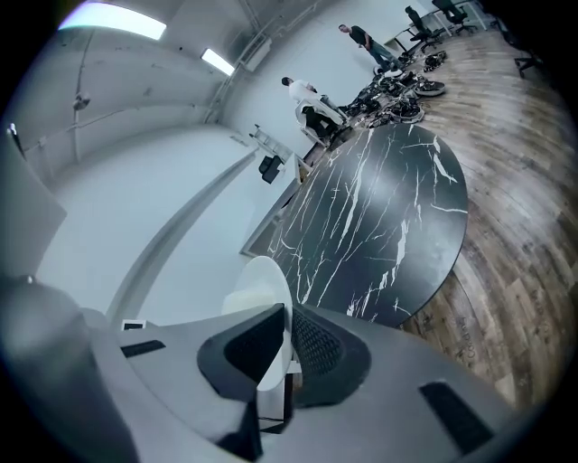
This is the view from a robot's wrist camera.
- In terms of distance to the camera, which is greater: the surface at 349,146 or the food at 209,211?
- I can't tell, because I don't see any food.
